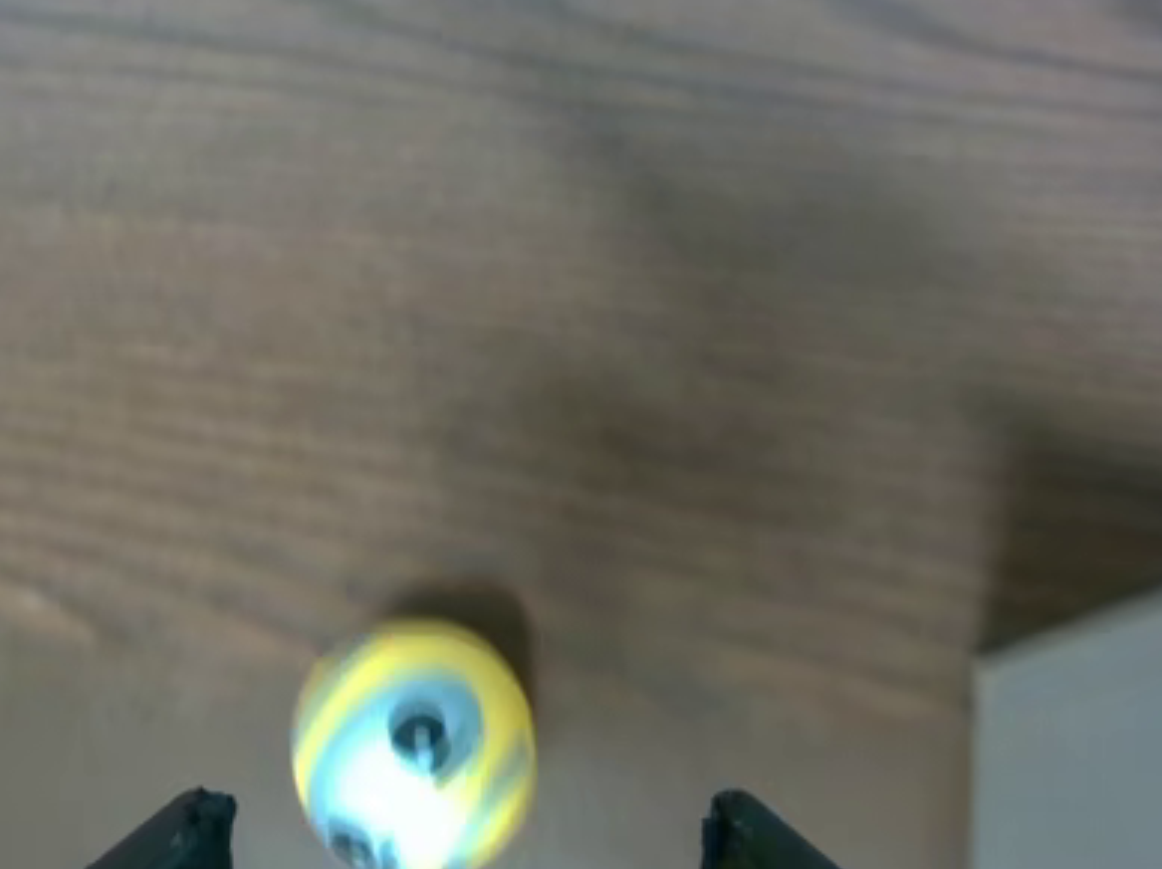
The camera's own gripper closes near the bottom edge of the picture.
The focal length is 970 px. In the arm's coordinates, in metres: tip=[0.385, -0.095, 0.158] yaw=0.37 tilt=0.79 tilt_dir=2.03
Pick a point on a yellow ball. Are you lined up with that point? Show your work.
Yellow ball: pixel (413, 742)
Going straight down, the gripper lands at: (491, 840)
Error right in the picture ≈ -0.017 m
Error up in the picture ≈ 0.020 m
Picture right, in the arm's axes = (cos(yaw), sin(yaw)) = (cos(0.37), sin(0.37)) = (0.932, 0.362)
Picture up, in the arm's axes = (-sin(yaw), cos(yaw)) = (-0.362, 0.932)
Move = error right × picture right + error up × picture up = -0.017 × (0.932, 0.362) + 0.020 × (-0.362, 0.932) = (-0.023, 0.012) m
Target = tip + move = (0.385, -0.095) + (-0.023, 0.012) = (0.362, -0.083) m
Length of the move = √((-0.023)² + 0.012²) = 0.026 m
Lined up (within 0.02 m)? 0.026 ≥ 0.02, so no
